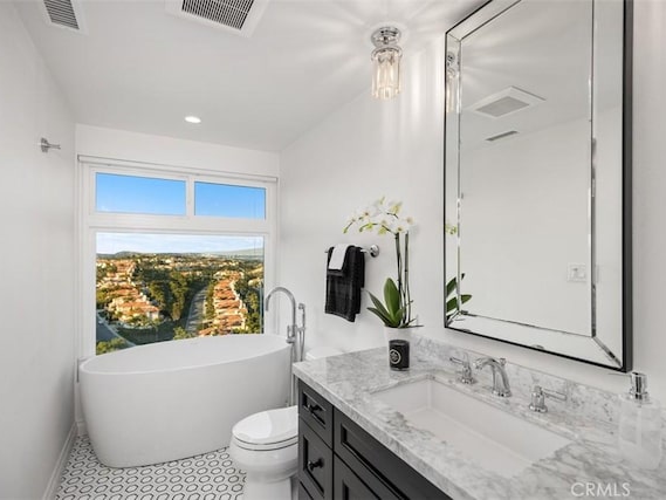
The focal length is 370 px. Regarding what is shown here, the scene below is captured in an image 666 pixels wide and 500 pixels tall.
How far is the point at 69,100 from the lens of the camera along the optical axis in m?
2.49

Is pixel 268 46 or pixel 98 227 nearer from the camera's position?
pixel 268 46

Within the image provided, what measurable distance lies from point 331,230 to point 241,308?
5.05 feet

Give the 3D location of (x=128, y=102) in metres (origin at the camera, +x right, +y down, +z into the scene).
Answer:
(-1.39, -1.00, 2.51)

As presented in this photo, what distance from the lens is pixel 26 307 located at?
1.74m

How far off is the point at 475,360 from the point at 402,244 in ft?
2.33

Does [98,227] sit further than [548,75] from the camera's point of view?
Yes

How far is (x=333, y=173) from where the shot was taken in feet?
8.75

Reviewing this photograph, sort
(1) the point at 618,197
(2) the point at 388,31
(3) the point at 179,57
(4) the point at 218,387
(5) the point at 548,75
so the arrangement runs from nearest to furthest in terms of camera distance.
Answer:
(1) the point at 618,197 < (5) the point at 548,75 < (2) the point at 388,31 < (3) the point at 179,57 < (4) the point at 218,387

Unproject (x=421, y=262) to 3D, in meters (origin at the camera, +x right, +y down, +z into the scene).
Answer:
(0.44, 0.06, 1.80)

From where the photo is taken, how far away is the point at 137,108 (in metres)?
2.61

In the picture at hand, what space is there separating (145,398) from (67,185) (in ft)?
5.23

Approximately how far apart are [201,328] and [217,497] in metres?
1.65

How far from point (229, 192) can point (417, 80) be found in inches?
91.4

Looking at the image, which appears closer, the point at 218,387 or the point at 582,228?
the point at 582,228

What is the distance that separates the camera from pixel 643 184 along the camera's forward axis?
98 centimetres

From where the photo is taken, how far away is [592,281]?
108cm

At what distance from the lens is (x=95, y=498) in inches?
83.5

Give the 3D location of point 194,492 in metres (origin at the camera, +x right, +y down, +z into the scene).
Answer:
(-0.81, 1.42, 2.16)

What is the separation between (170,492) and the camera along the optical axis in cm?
216

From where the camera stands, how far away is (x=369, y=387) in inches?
53.4

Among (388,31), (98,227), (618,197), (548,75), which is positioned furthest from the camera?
(98,227)

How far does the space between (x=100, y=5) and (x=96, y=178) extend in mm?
1948
